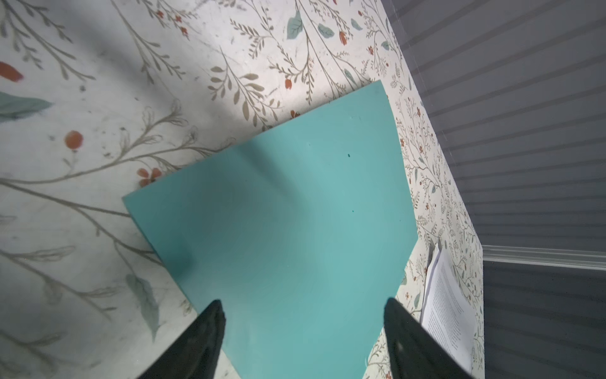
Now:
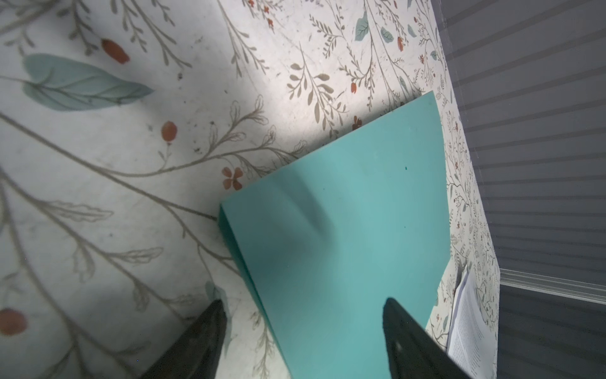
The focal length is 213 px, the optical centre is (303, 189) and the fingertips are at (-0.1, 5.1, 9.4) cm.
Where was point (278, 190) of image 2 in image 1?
[192, 184]
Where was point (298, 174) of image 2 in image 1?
[219, 167]
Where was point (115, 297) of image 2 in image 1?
[23, 293]
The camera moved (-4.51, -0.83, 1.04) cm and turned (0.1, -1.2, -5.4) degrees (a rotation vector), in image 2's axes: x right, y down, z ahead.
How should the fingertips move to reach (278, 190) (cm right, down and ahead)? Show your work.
Same point in image 1: (192, 184)
Lens distortion: small
With the camera's turn undone = (192, 184) rotated by (-0.1, 1.2, 5.4) degrees = (199, 174)
Parallax in x = 199 - 278 = -79 px
Pixels from centre = 199 - 303 = -104 px
Depth = (focal length * move right - pixels from centre * move ahead) / parallax = (213 * (-4.51) - (-104) * 1.04) / (-79) = (-960.63 - (-108.16)) / (-79) = -852.47 / (-79) = 10.8 cm
Right of the camera = (x - centre x) * depth / focal length = (278 - 303) * 10.8 / 213 = -1.3 cm
Down from the camera = (y - centre y) * depth / focal length = (190 - 189) * 10.8 / 213 = 0.1 cm
Offset = (right, down, depth) - fingertips = (-1.3, 0.1, 10.8) - (-0.1, 5.1, 9.4) = (-1.2, -5.0, 1.4) cm
Would closing now pinch that exact spot? no
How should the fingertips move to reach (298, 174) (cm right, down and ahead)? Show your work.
Same point in image 1: (219, 167)
Lens distortion: small
With the camera's turn undone = (219, 167) rotated by (-0.1, 1.2, 5.4) degrees = (227, 160)
Parallax in x = 227 - 298 = -71 px
Pixels from centre = 227 - 303 = -76 px
Depth = (focal length * move right - pixels from centre * move ahead) / parallax = (213 * (-4.51) - (-76) * 1.04) / (-71) = (-960.63 - (-79.04)) / (-71) = -881.59 / (-71) = 12.4 cm
Right of the camera = (x - centre x) * depth / focal length = (298 - 303) * 12.4 / 213 = -0.3 cm
Down from the camera = (y - centre y) * depth / focal length = (174 - 189) * 12.4 / 213 = -0.9 cm
Offset = (right, down, depth) - fingertips = (-0.3, -0.9, 12.4) - (-0.1, 5.1, 9.4) = (-0.2, -6.0, 3.0) cm
Would closing now pinch that exact spot? no
